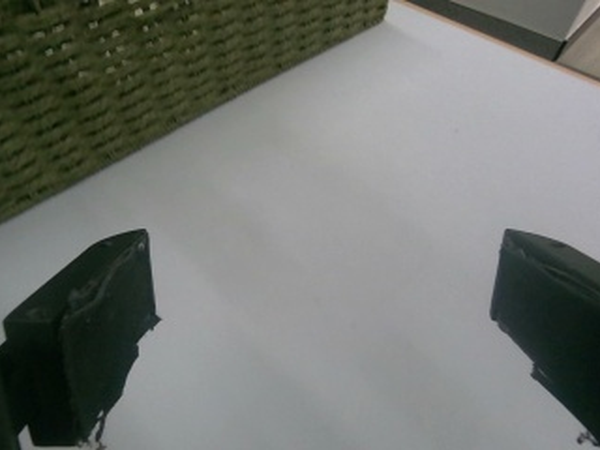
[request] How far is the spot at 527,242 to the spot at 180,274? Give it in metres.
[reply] 0.189 metres.
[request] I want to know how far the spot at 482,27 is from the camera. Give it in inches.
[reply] 61.6 inches.
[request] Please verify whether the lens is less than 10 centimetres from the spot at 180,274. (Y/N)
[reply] N.
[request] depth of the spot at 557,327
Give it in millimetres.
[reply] 75 millimetres.
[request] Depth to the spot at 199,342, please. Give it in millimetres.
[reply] 209 millimetres.
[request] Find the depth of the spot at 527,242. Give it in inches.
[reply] 3.3 inches.
